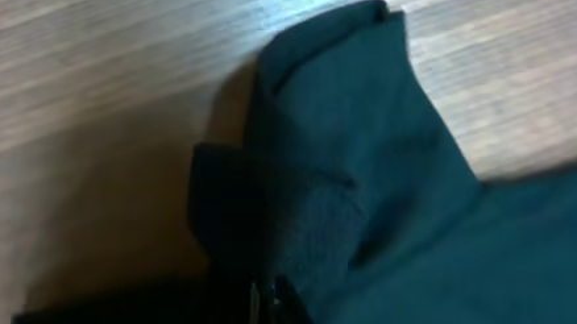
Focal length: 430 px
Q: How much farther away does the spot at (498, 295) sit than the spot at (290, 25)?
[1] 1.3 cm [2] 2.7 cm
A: [2]
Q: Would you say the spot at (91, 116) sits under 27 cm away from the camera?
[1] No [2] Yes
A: [2]
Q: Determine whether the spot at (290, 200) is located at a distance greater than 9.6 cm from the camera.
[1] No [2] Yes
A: [2]
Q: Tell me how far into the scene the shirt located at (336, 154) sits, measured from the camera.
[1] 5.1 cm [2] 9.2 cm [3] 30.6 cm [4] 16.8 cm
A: [4]
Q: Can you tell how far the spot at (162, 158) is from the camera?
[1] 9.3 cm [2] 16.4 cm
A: [2]
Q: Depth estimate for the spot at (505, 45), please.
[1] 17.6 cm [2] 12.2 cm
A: [1]
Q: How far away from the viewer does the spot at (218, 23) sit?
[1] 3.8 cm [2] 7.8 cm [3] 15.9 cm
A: [3]
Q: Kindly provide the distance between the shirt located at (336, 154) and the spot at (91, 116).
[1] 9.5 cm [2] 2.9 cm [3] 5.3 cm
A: [1]
